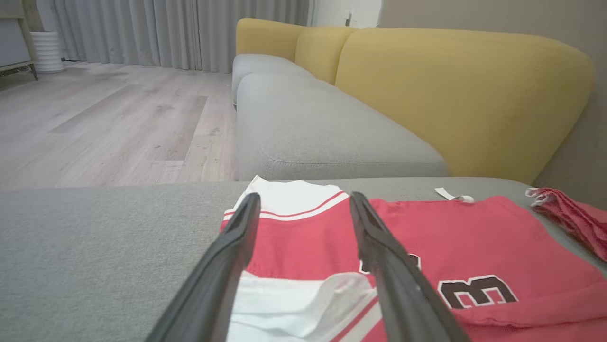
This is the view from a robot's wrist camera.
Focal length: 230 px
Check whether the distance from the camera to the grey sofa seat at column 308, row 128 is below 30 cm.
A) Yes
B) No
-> B) No
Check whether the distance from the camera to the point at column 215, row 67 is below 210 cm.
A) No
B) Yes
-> A) No
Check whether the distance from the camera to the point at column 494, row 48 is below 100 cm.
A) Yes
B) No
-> A) Yes
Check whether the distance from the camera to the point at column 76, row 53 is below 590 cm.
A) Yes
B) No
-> A) Yes
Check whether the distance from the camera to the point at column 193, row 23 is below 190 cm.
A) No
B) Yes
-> A) No
